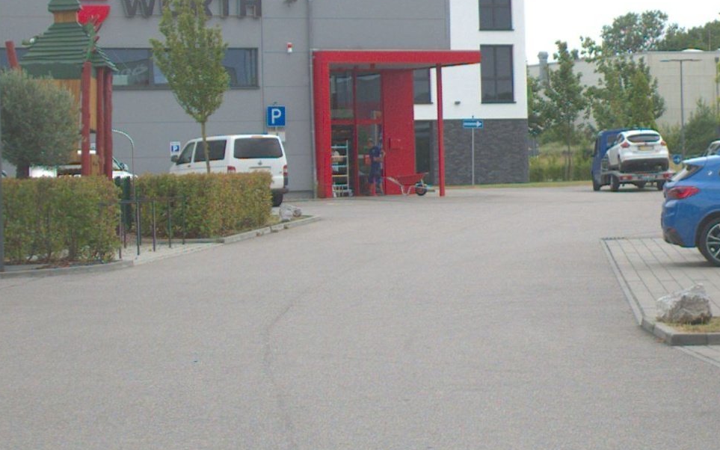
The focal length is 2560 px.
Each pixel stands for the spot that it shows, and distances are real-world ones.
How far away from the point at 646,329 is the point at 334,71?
173 ft

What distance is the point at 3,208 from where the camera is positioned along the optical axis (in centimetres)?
3352

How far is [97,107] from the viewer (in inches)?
1690

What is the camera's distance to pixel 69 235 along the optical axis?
116 feet

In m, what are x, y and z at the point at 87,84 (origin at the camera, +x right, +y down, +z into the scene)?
(-5.15, -2.66, 48.63)

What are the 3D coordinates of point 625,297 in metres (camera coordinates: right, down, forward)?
(2.91, 0.80, 28.05)

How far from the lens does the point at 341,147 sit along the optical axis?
76.2 metres

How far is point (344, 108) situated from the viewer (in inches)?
2994

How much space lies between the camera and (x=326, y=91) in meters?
76.1

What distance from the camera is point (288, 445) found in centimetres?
1452

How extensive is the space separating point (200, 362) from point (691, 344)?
4271mm

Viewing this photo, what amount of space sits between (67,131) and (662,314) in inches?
723

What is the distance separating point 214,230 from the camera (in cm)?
4423

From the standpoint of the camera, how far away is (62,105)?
42116 millimetres

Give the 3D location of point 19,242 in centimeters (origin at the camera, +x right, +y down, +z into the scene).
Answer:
(-444, 22, 3358)
